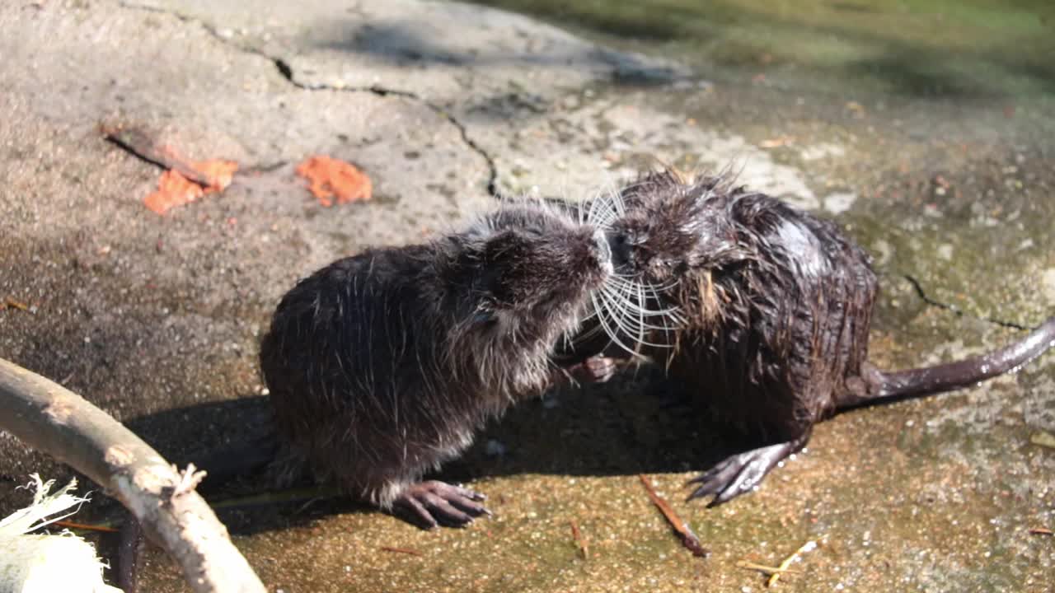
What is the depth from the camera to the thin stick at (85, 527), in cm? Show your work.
Opposite edges: (54, 523), (116, 530)
Real span parallel to the image plane ≈ 15.2 cm
Apparent span = √((116 − 54)² + (530 − 523)²) = 62 px
Focal length ≈ 1130 px
Distance = focal length × real span / apparent span = 1130 × 15.2 / 62 = 277.0 cm
